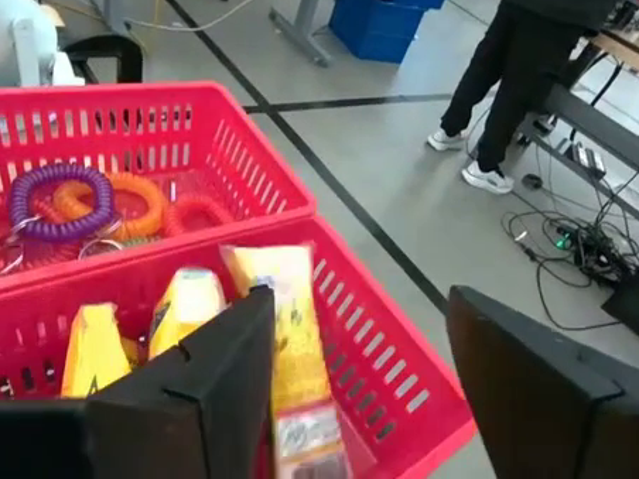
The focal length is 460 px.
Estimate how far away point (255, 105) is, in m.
2.306
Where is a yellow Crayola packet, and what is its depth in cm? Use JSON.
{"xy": [95, 356], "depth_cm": 14.3}
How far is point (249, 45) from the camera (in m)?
2.717
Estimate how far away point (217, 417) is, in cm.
6.5
